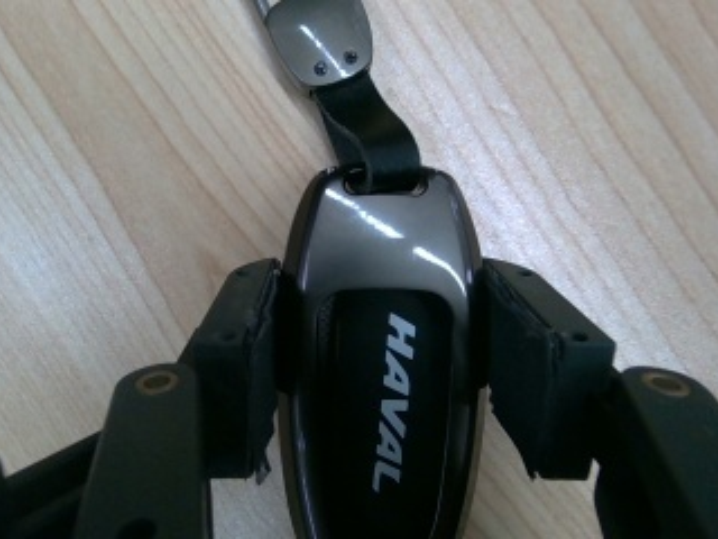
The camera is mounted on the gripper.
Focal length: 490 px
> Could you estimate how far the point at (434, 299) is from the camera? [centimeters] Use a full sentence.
Measured from the camera, the point at (434, 299) is 8.0 centimetres away.
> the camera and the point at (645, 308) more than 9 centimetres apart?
yes
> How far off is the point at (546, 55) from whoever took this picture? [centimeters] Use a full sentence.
The depth of the point at (546, 55) is 11.0 centimetres.
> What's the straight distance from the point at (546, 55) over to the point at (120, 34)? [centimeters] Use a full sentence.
From the point at (546, 55) to the point at (120, 34) it is 9.7 centimetres.
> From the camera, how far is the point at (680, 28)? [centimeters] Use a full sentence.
From the lens, the point at (680, 28) is about 11.0 centimetres away.
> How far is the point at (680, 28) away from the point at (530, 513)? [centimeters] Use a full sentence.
The vector from the point at (680, 28) to the point at (530, 513) has a length of 11.4 centimetres.
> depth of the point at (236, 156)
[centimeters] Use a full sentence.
Measured from the camera, the point at (236, 156) is 11.0 centimetres away.
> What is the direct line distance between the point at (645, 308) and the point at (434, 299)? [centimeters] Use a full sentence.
The straight-line distance between the point at (645, 308) and the point at (434, 299) is 6.1 centimetres.
